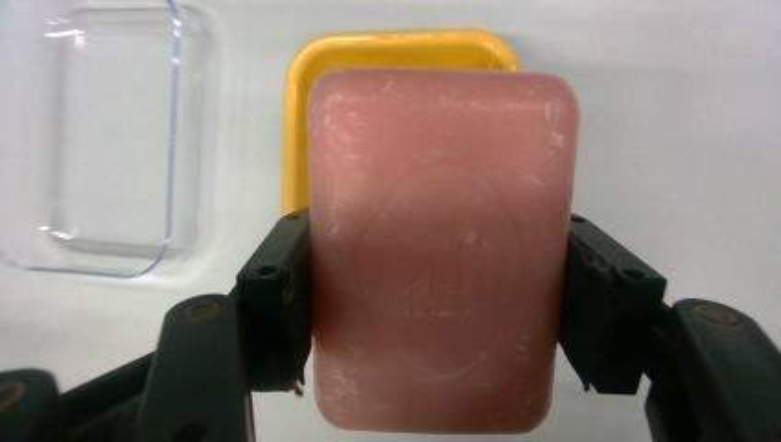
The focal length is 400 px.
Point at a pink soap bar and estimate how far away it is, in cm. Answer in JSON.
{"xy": [442, 144], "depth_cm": 6.4}
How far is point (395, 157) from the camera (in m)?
0.065
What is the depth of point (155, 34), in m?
0.205
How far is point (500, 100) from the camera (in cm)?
6.4
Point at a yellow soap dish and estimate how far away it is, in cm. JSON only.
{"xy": [448, 48], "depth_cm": 15.4}
